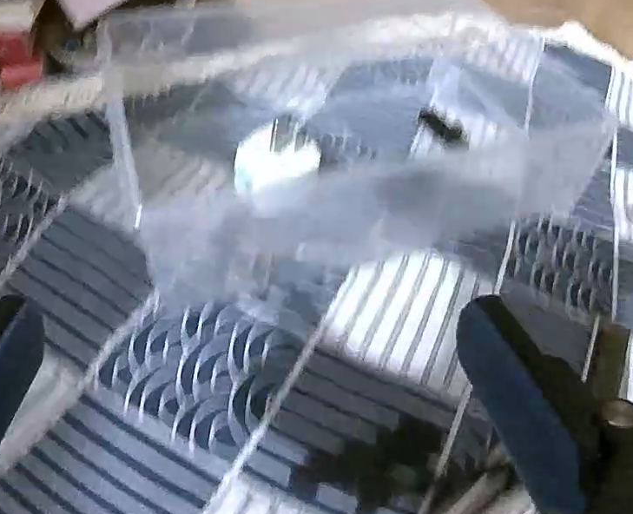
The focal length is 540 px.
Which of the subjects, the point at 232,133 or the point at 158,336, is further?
the point at 232,133

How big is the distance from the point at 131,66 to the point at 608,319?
12.18 inches

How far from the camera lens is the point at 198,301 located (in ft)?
0.76

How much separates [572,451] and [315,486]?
140 millimetres

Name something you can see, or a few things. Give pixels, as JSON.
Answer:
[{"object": "clear plastic box", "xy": [530, 132]}]

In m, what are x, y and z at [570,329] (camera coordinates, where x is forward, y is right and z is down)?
(0.253, 0.131, 0.042)

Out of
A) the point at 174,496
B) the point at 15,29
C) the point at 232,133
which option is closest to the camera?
the point at 174,496

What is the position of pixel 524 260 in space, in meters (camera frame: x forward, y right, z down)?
(0.279, 0.115, 0.006)

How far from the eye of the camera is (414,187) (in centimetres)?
22.2

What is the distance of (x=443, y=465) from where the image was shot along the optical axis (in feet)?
0.67

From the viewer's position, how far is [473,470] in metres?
0.20

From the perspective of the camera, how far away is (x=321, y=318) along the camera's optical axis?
0.789 feet

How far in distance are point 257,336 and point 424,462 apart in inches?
3.53

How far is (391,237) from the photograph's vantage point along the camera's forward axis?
0.813ft

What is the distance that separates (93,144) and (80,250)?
0.250 feet

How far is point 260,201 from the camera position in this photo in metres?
0.19

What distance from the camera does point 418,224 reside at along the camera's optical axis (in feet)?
0.82

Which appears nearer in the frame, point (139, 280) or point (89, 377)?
point (89, 377)
